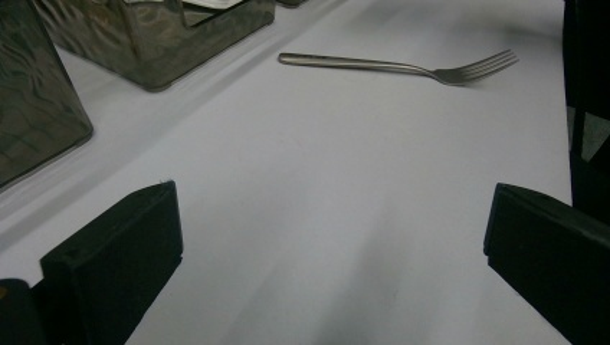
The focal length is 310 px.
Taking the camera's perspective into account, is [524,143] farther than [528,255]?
Yes

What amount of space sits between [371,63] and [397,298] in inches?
7.53

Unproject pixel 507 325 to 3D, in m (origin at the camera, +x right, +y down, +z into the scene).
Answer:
(0.092, 0.070, 0.141)

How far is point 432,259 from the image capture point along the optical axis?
0.158 meters

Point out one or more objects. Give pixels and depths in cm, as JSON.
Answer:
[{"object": "fork", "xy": [396, 65], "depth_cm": 26.4}]

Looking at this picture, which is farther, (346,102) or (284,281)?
(346,102)

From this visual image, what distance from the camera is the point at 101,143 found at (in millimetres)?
180

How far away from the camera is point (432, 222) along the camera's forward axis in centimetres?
17.2

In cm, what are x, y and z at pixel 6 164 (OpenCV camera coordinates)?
(-14.4, -0.4, 14.9)

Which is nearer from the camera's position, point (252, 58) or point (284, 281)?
point (284, 281)

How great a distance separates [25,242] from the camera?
0.455ft

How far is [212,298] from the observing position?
133 millimetres

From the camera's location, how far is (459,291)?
0.489 ft

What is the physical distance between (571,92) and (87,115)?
39.8cm

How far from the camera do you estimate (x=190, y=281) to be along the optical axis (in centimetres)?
13.7

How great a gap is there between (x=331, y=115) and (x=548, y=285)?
170mm

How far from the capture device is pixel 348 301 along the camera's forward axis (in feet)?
0.459
